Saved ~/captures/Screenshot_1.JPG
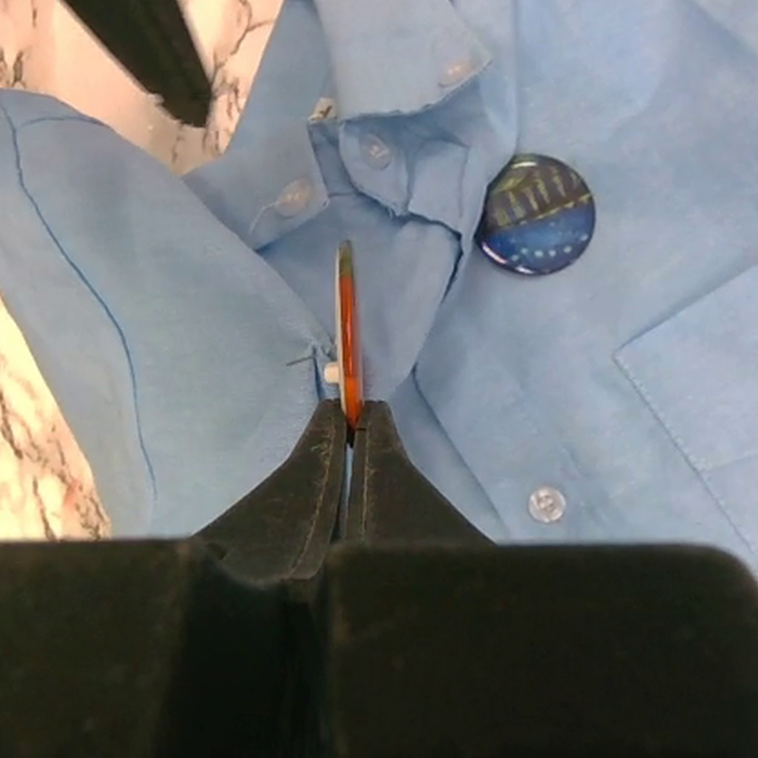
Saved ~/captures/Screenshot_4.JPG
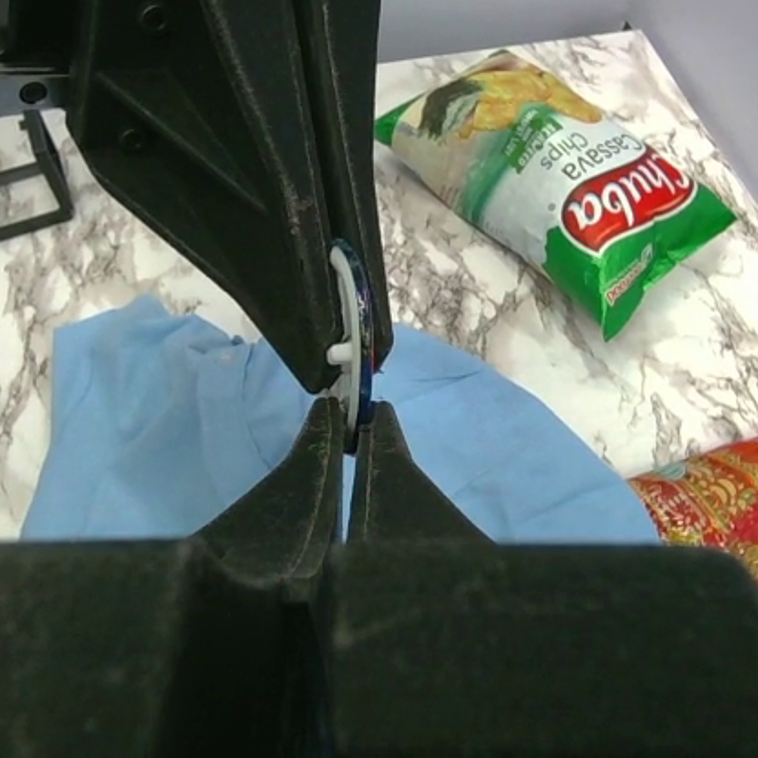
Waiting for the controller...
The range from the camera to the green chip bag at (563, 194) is fifty-two centimetres.
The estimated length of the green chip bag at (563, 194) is twenty-three centimetres.
